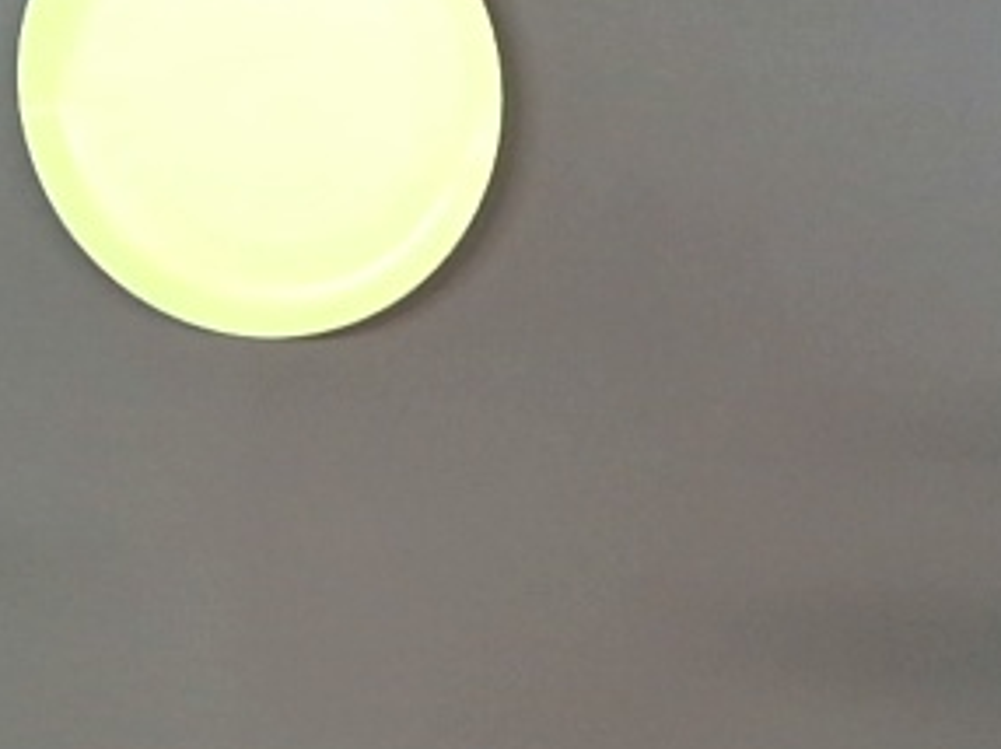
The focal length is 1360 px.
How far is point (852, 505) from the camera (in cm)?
57.5
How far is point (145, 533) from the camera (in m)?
0.584
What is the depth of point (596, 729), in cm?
60.6
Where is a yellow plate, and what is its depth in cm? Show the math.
Position in the image: (260, 99)
Edges: (19, 89), (498, 89)
Size in the image = 498 - 19 = 479 px
Physical size ~ 18.5 cm
Distance from the camera = focal length * physical size / size in the image = 1360 * 18.5 / 479 = 52.5 cm
